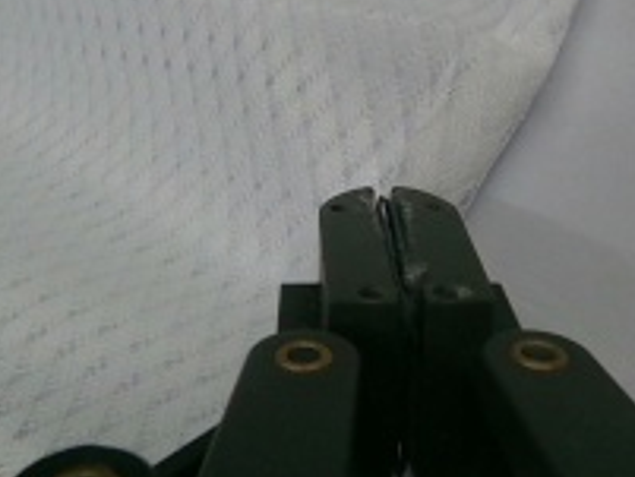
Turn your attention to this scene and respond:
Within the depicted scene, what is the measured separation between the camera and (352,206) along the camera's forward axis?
0.10m

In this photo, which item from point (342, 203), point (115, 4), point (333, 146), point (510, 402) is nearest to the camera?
point (510, 402)

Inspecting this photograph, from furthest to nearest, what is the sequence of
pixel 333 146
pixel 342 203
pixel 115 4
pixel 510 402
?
pixel 115 4
pixel 333 146
pixel 342 203
pixel 510 402

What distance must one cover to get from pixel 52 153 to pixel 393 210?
0.10 m

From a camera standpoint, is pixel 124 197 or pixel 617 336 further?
pixel 124 197

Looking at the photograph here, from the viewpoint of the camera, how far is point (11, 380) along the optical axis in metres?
0.12

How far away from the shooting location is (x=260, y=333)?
0.10m

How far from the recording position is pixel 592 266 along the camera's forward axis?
4.24 inches

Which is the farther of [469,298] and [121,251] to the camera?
[121,251]

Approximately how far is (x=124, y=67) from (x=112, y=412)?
88 mm

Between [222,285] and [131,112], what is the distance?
5.9 centimetres

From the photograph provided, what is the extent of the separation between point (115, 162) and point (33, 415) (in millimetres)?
56

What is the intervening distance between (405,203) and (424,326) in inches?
0.99

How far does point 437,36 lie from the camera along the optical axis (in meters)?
0.12

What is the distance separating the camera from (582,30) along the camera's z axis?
128 millimetres

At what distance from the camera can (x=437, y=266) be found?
0.264ft

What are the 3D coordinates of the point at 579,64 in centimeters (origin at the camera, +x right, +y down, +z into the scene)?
(4.9, -3.2, 12.5)

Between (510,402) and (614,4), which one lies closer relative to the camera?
(510,402)

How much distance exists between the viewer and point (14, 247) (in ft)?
0.47

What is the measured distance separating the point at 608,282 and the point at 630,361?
13 millimetres

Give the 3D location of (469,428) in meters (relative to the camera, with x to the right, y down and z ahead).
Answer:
(0.017, 0.021, 0.075)

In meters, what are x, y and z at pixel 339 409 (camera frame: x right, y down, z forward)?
(0.002, 0.016, 0.063)

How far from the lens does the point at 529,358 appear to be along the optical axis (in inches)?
2.78
